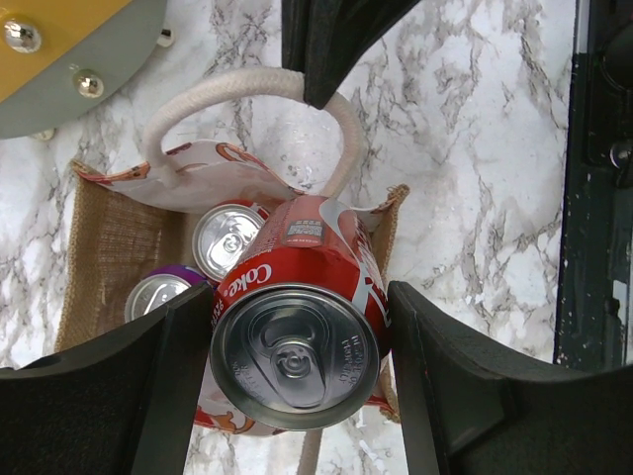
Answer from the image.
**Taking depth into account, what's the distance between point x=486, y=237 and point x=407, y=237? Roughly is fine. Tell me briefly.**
It's about 75 mm.

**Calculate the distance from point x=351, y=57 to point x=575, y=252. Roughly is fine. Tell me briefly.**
Straight line: 328 mm.

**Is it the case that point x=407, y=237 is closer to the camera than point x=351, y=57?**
No.

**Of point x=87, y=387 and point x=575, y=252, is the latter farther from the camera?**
Yes.

